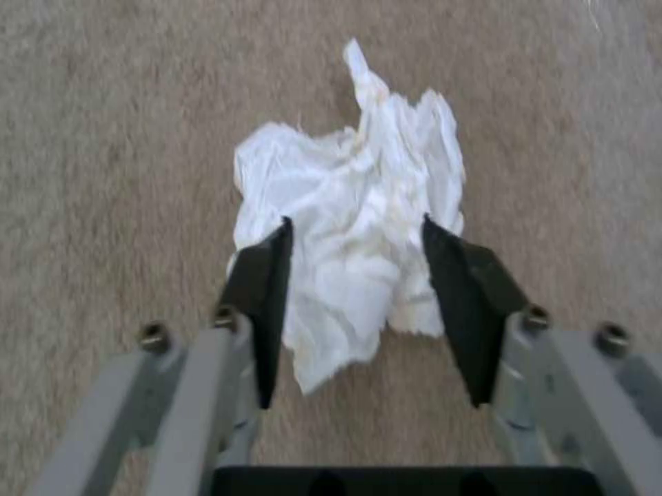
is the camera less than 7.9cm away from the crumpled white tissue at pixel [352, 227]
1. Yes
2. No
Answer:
2
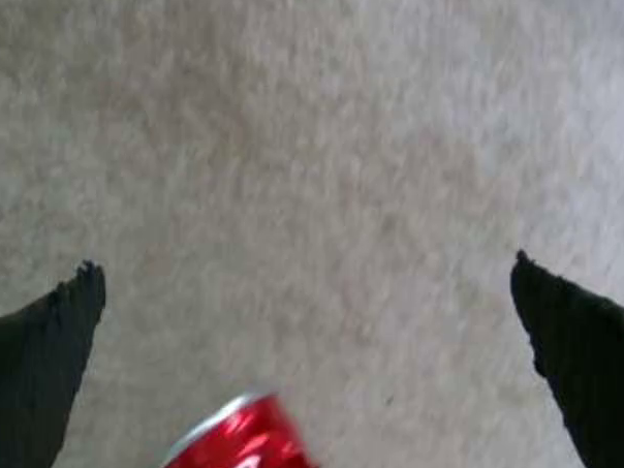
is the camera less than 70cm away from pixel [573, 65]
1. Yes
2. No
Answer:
1
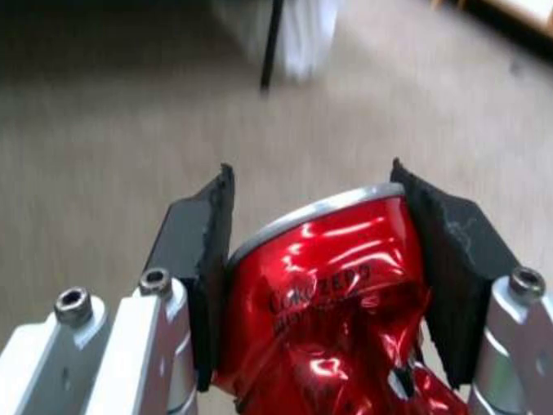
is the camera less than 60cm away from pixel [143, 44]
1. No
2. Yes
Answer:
1
